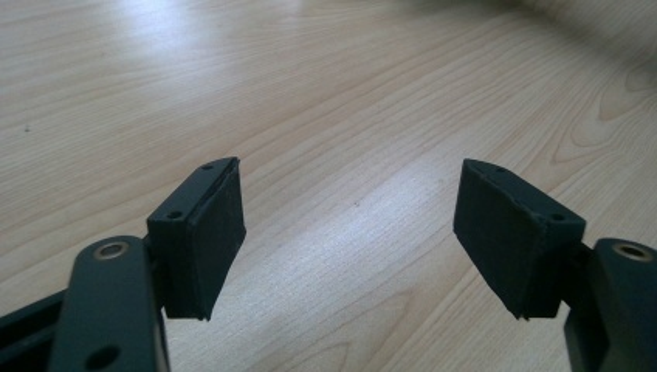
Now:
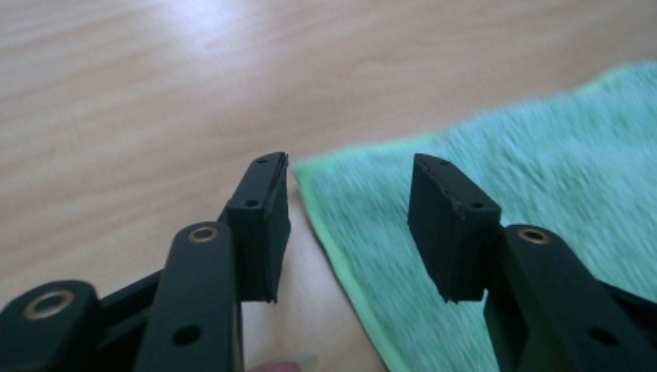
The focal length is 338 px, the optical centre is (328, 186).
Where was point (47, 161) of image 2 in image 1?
[100, 59]
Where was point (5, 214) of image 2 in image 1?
[80, 80]
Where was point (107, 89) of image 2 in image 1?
[131, 28]
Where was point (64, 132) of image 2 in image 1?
[108, 47]
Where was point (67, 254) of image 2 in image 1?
[116, 95]
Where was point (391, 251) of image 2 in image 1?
[293, 92]
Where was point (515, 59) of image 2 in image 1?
[379, 15]
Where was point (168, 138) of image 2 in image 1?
[169, 50]
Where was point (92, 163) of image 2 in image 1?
[126, 60]
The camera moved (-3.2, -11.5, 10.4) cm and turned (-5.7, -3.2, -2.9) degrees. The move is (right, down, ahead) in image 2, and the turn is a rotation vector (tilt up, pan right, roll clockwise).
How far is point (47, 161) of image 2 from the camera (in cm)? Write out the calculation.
In image 1: (100, 59)
Lens distortion: small
With the camera's turn undone = (100, 59) rotated by (5.7, 3.2, 2.9) degrees = (125, 13)
Shift in y = 13 - 161 = -148 px
Pixels from centre = 13 - 186 = -173 px
Depth = (focal length * move down - pixels from centre * move ahead) / shift = (338 * (-11.5) - (-173) * 10.4) / (-148) = (-3887 - (-1799.2)) / (-148) = -2087.8 / (-148) = 14.1 cm
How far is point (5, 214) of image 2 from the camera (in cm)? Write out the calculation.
In image 1: (80, 80)
Lens distortion: small
With the camera's turn undone = (80, 80) rotated by (5.7, 3.2, 2.9) degrees = (106, 35)
Shift in y = 35 - 214 = -179 px
Pixels from centre = 35 - 186 = -151 px
Depth = (focal length * move down - pixels from centre * move ahead) / shift = (338 * (-11.5) - (-151) * 10.4) / (-179) = (-3887 - (-1570.4)) / (-179) = -2316.6 / (-179) = 12.9 cm
